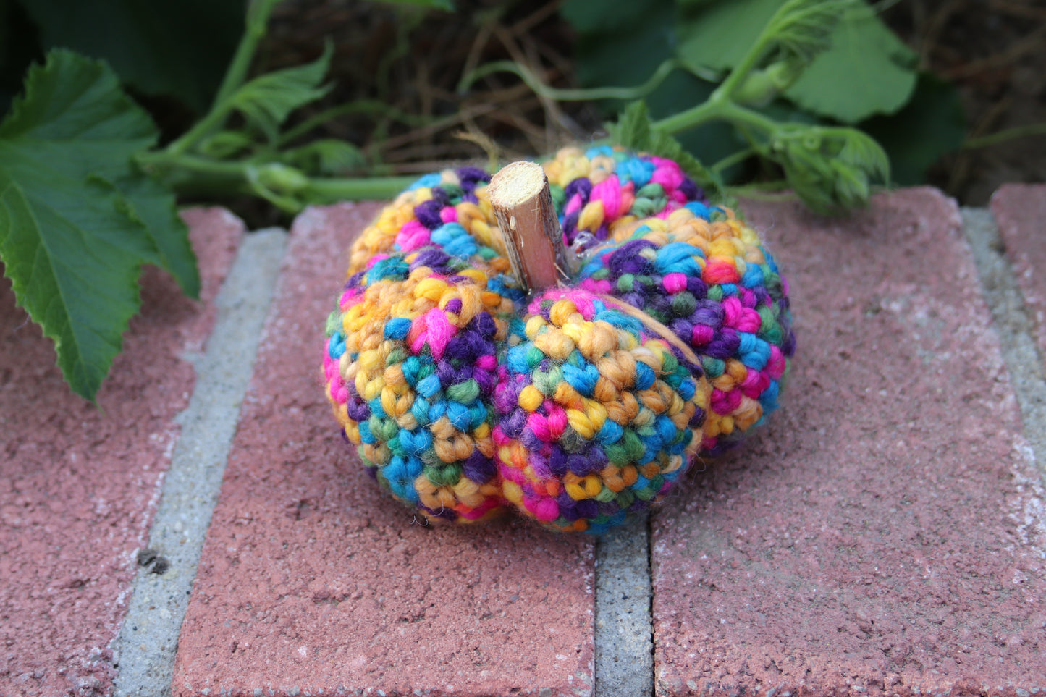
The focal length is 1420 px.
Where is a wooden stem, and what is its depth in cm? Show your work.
Location: (529, 225)
Edge pixels: (512, 163), (547, 286)
Apparent size = sqrt((547 - 512)^2 + (286 - 163)^2) = 128 px
Real size ≈ 3.2 cm
Distance = focal length * real size / apparent size = 1420 * 3.2 / 128 = 35.5 cm
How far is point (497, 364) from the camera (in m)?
0.349
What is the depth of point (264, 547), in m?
0.378
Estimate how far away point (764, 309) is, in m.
0.363
